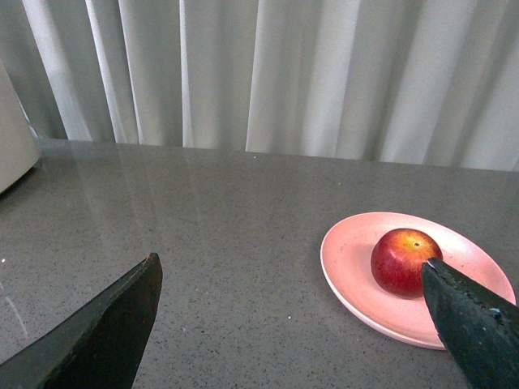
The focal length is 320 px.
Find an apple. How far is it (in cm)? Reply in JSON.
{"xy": [401, 251], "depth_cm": 36.2}
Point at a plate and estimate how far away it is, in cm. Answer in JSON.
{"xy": [349, 277], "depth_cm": 41.1}
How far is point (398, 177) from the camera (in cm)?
66.1
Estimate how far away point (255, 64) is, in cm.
63.2
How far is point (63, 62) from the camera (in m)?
0.69
